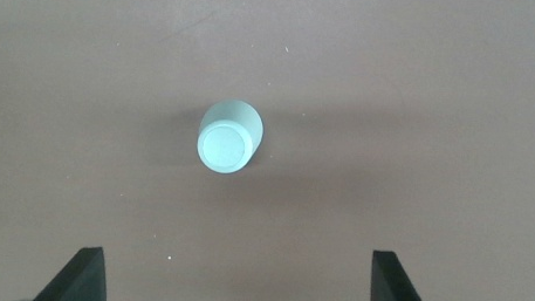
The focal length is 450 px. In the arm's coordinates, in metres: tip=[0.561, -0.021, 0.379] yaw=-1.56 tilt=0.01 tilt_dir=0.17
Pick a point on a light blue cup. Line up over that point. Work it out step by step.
Light blue cup: pixel (230, 136)
Going straight down, the gripper lands at: (261, 112)
Gap right in the picture ≈ -0.030 m
Gap up in the picture ≈ -0.011 m
Picture right, in the arm's axes = (cos(yaw), sin(yaw)) = (cos(-1.56), sin(-1.56)) = (0.011, -1.000)
Picture up, in the arm's axes = (-sin(yaw), cos(yaw)) = (1.000, 0.011)
Move = gap right · picture right + gap up · picture up = -0.030 · (0.011, -1.000) + (-0.011) · (1.000, 0.011) = (-0.011, 0.030) m
Goal = tip + move = (0.561, -0.021) + (-0.011, 0.030) = (0.550, 0.009) m
Distance to move = √((-0.011)² + 0.030²) = 0.032 m
Lined up before the move (within 0.02 m)? 0.032 ≥ 0.02, so no
